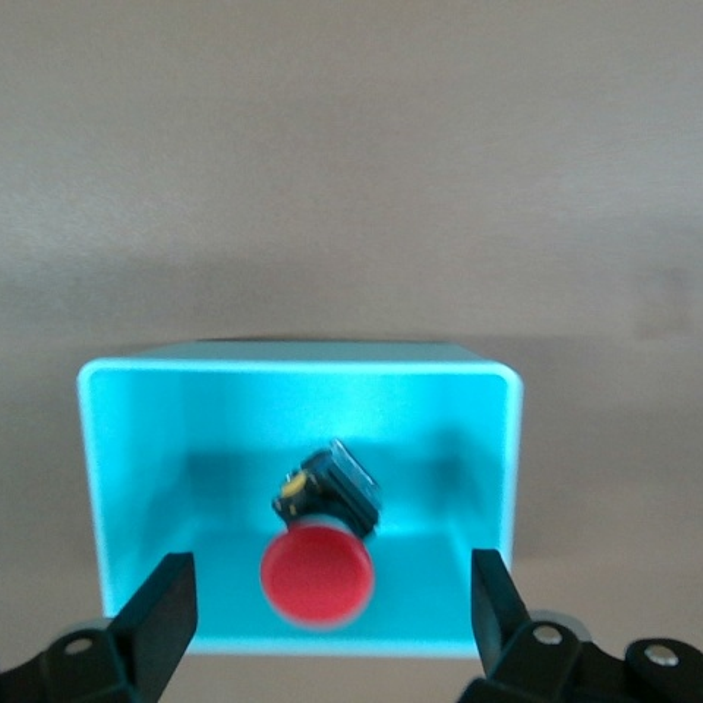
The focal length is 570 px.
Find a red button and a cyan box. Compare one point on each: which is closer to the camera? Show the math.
Red button: at (318, 579), depth ≈ 18.8 cm
Cyan box: at (198, 428), depth ≈ 26.0 cm
Comparison: 18.8 < 26.0
Answer: red button
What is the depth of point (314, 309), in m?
0.250
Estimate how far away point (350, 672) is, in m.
0.288
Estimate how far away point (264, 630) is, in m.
0.212
